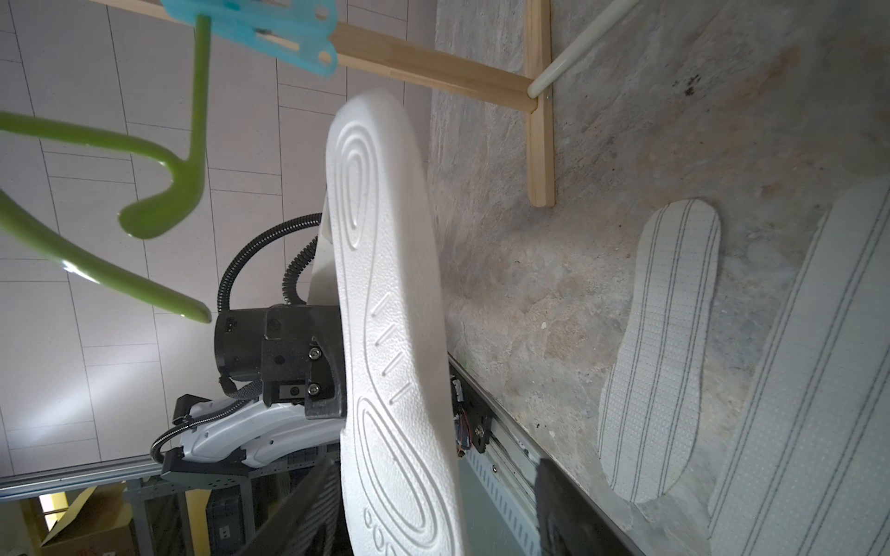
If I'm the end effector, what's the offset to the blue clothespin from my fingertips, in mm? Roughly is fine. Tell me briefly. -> About 66 mm left, 121 mm up and 78 mm forward.
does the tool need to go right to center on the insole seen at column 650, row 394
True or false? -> true
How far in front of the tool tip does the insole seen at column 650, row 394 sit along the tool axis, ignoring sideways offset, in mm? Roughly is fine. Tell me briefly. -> About 122 mm.
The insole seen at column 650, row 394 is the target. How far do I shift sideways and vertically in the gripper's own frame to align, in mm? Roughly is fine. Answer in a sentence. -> The in-plane displacement from the gripper axis to the insole seen at column 650, row 394 amounts to 169 mm right and 85 mm down.
